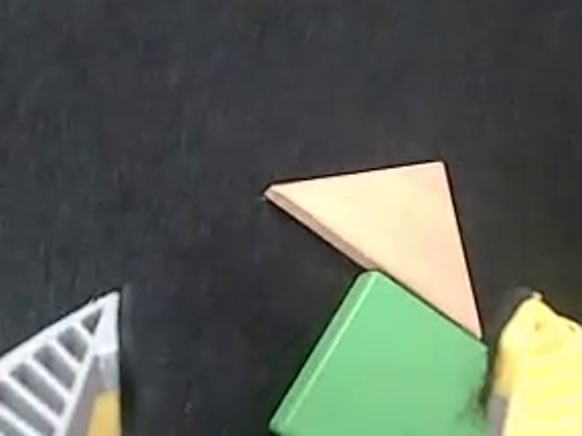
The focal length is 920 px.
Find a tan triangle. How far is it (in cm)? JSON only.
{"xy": [390, 218], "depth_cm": 17.8}
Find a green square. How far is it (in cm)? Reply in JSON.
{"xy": [380, 404], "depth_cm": 16.6}
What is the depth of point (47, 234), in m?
0.170
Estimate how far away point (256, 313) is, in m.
0.173
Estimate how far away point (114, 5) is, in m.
0.179
